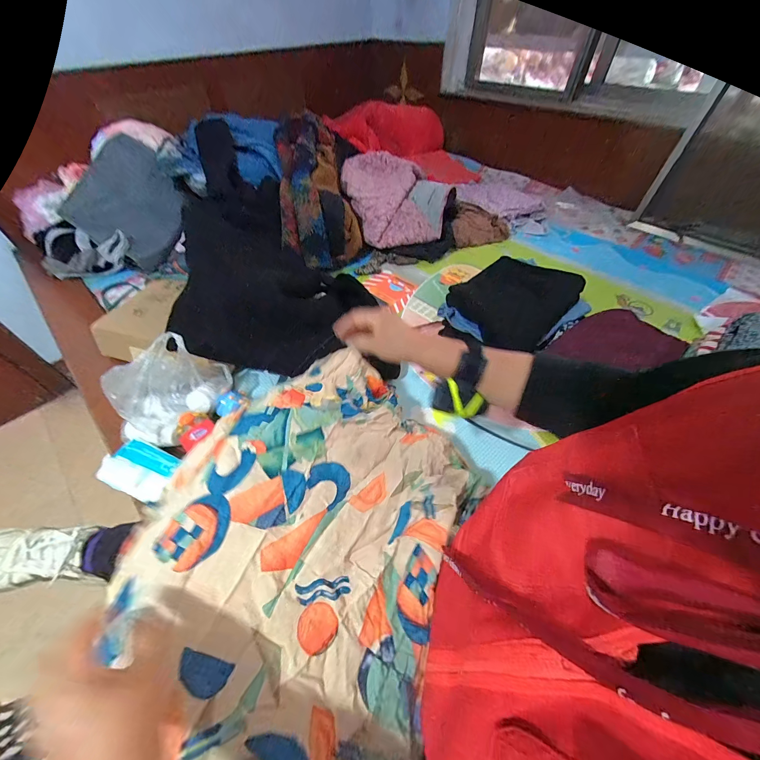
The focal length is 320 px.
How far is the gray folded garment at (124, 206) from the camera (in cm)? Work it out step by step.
Opposite edges: (83, 172), (180, 237)
Physical size ~ 45.7 cm
Size in the image = sqrt((180 - 83)**2 + (237 - 172)**2) = 117 px
Distance = focal length * physical size / size in the image = 320 * 45.7 / 117 = 125.0 cm
